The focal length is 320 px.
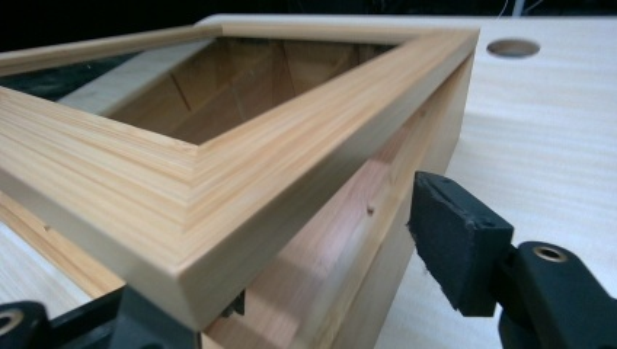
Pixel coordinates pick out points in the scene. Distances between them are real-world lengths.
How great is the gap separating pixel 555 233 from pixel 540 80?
0.178m

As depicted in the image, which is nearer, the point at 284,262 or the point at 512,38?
the point at 284,262

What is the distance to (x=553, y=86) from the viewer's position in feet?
0.931

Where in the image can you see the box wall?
(342, 246)

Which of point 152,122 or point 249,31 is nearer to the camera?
point 152,122

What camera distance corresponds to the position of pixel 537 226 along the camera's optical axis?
0.192m

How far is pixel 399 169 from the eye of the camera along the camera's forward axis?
13.6 cm

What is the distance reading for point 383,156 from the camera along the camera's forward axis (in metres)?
0.253

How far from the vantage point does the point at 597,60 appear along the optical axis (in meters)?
0.300

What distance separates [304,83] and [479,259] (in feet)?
0.789

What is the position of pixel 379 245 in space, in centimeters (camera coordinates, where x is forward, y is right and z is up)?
(11.6, 2.6, -2.6)

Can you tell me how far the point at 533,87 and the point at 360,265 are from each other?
28.2cm

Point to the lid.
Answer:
[240, 181]

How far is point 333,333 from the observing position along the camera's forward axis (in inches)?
3.80

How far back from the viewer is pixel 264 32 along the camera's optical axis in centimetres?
27.7

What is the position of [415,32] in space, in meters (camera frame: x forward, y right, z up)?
(0.217, 0.075, 0.098)

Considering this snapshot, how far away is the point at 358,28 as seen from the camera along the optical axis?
0.246 meters

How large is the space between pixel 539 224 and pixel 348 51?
6.89 inches
